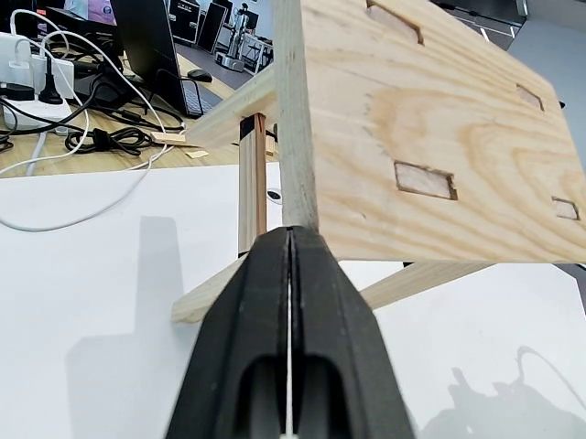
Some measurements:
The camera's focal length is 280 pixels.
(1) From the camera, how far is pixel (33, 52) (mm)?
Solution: 460 mm
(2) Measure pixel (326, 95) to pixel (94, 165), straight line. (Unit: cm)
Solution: 45.2 cm
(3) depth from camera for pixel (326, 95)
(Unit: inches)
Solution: 4.3 in
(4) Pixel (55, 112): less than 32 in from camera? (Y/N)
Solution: Y
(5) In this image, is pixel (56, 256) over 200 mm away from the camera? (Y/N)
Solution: Y
